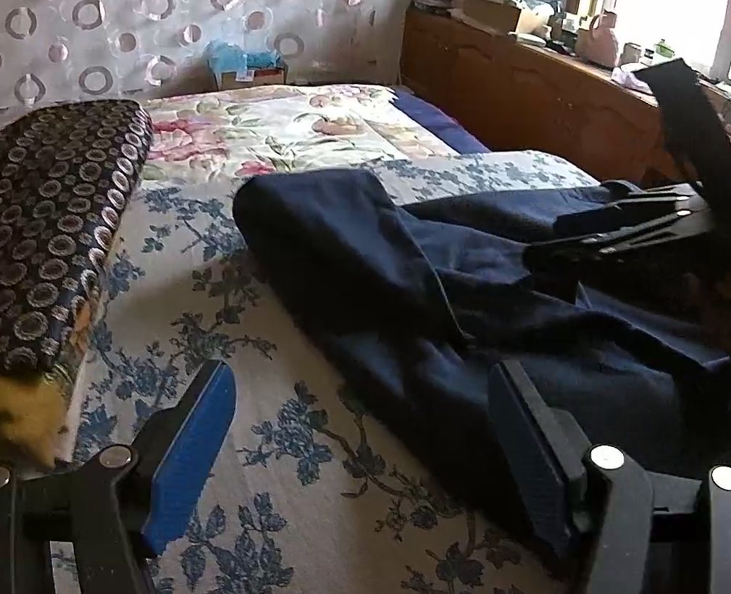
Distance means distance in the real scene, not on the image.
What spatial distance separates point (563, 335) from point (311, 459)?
0.146 m

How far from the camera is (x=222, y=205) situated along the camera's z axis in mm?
334

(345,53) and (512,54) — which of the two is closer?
(512,54)

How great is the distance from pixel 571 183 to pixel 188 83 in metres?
1.828

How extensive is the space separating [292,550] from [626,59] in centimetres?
183.5

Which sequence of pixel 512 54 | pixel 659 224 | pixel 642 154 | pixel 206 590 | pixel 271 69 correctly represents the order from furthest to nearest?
1. pixel 271 69
2. pixel 512 54
3. pixel 642 154
4. pixel 659 224
5. pixel 206 590

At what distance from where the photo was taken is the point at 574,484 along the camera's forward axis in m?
0.068

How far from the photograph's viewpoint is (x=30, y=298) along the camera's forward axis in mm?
158

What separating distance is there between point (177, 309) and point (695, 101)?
0.299m

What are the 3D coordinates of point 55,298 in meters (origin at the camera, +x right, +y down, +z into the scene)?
(-0.136, 0.003, 0.163)

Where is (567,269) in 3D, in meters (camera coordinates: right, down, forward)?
(0.106, -0.013, 0.218)

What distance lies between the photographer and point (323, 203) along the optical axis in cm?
26.0

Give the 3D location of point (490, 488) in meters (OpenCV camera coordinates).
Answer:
(0.054, 0.085, 0.179)

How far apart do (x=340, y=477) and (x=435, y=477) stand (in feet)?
0.139

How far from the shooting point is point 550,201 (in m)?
0.348

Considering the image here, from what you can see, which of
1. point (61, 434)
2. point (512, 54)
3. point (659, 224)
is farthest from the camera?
point (512, 54)

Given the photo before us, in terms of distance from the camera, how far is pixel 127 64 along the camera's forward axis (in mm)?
1528

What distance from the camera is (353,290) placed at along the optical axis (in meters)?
0.246

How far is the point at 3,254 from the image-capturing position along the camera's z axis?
17.6 centimetres

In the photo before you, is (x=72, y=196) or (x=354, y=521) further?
(x=72, y=196)

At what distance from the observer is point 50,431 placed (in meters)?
0.145

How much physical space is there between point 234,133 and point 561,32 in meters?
1.445
